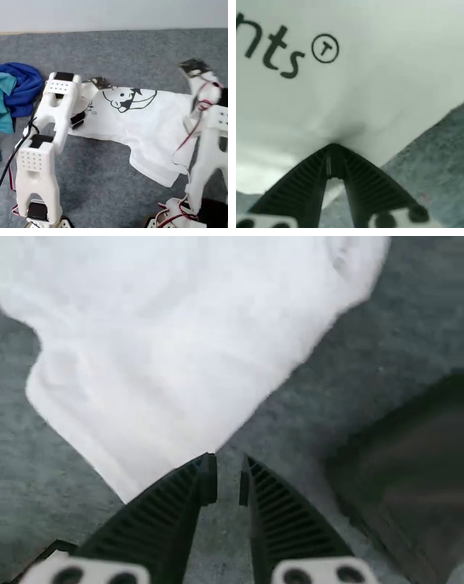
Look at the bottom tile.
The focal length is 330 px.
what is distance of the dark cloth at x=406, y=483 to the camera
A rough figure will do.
About 236 mm
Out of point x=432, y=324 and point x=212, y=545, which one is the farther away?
Point x=212, y=545
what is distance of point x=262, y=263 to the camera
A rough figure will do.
About 205 mm
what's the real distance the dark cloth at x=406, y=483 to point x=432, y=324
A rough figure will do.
About 113 mm
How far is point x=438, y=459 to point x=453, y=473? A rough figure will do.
About 19 mm
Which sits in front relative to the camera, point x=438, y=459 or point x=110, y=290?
Point x=110, y=290
